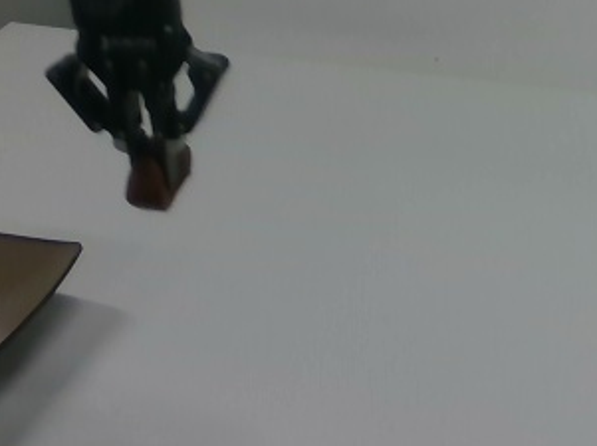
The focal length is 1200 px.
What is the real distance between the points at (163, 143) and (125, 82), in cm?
5.3
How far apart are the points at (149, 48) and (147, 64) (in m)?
0.012
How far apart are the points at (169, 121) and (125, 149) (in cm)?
4.7
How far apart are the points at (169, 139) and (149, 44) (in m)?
0.073
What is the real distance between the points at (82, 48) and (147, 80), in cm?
5.4
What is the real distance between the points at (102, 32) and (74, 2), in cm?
3.0
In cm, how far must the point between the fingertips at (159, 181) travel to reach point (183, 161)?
2.7
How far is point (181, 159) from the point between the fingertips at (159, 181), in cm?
2.9
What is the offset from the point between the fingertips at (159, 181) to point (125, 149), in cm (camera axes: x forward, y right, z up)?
-1.4, -2.2, 2.4
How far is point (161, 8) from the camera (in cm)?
82.3
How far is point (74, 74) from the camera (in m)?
0.871
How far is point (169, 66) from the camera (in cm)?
84.6
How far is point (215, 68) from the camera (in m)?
0.841
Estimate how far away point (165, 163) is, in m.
0.880
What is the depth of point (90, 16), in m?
0.814
